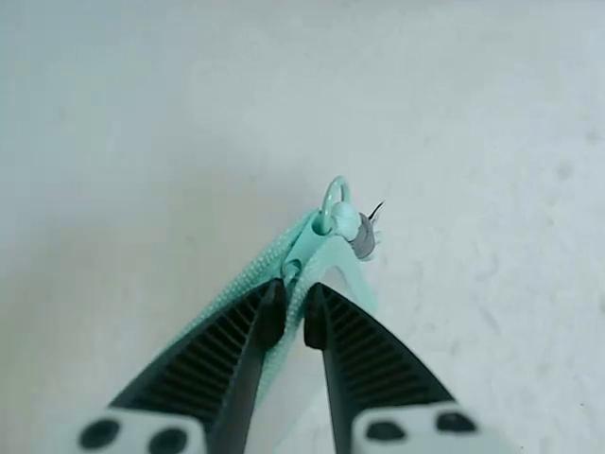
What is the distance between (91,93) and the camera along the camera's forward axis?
381 millimetres

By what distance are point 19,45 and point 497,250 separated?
465mm

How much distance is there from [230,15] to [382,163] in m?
0.189

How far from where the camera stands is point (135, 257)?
345 millimetres

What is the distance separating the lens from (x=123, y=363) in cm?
32.9

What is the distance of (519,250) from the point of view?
298 mm

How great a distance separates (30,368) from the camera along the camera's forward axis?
13.43 inches

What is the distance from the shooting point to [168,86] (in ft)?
1.212

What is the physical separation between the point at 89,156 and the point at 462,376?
345 millimetres

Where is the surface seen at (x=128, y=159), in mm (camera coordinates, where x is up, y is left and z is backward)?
(58, 155, -363)

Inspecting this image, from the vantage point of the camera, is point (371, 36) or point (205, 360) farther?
point (371, 36)

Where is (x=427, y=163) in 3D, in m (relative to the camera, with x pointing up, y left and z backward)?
(0.048, -0.088, -0.320)

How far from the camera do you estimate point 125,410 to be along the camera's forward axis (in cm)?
7.8

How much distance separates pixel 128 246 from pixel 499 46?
0.332 metres

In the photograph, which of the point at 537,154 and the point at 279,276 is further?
the point at 537,154

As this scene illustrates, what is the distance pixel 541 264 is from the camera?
0.965ft

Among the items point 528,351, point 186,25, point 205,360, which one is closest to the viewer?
point 205,360

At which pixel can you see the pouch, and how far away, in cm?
(307, 252), 15.5 cm
